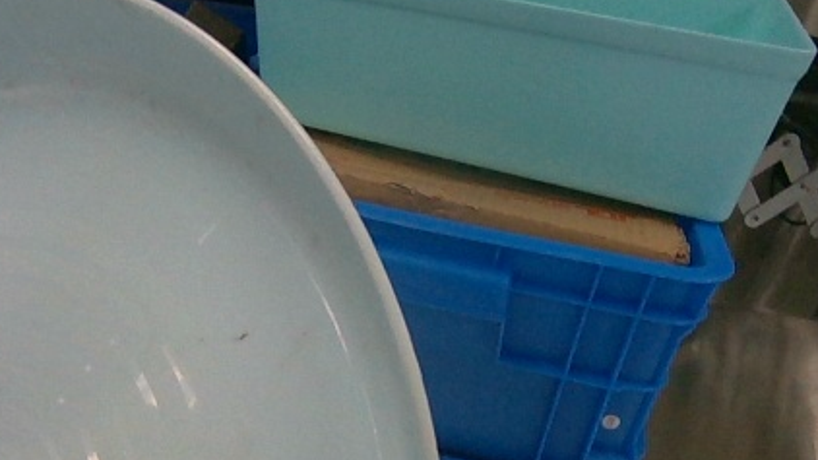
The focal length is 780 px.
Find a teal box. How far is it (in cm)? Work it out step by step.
Position in the image: (617, 80)
Opposite edges: (256, 2), (777, 114)
Span in the image = √((777 - 256)² + (114 - 2)²) = 533 px
Actual span ≈ 30.8 cm
Distance = focal length · actual span / span in the image = 780 · 30.8 / 533 = 45.1 cm
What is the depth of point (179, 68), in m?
0.11
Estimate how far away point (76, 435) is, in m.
0.13
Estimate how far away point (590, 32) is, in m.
0.42
